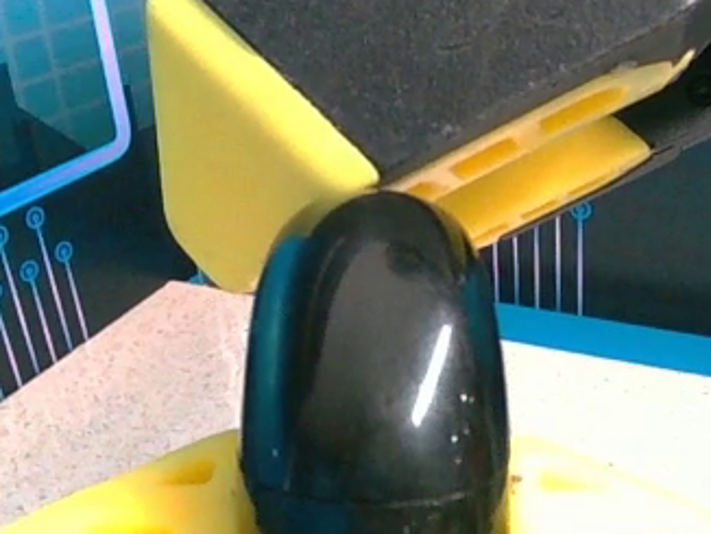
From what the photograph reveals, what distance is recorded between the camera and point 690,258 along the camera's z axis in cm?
65.0

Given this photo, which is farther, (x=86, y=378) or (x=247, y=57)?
(x=86, y=378)

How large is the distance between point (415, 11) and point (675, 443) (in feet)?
1.747

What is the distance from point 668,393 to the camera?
0.602 meters

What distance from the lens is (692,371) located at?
627 mm

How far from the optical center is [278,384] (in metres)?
0.062

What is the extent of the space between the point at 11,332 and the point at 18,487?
0.465 feet

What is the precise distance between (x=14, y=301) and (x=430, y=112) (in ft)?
2.173

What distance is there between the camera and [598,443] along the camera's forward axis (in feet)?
1.828

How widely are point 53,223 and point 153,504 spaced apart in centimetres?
66.9

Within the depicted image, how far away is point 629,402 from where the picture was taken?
597mm

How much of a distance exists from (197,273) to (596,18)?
0.813m

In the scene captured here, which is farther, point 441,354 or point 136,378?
point 136,378

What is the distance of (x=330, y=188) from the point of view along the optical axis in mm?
82

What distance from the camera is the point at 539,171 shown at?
0.155m

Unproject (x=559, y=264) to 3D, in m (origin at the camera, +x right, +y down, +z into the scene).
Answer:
(0.169, -0.003, 0.707)

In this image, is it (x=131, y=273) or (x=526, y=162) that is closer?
(x=526, y=162)

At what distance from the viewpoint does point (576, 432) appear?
56.8 centimetres

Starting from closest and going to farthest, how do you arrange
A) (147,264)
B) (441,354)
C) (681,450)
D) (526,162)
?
(441,354) < (526,162) < (681,450) < (147,264)

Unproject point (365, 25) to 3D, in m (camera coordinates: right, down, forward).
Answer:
(0.001, -0.023, 0.080)

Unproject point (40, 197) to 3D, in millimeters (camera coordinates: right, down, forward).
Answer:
(-254, -57, 685)

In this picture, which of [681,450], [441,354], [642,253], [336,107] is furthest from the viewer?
[642,253]
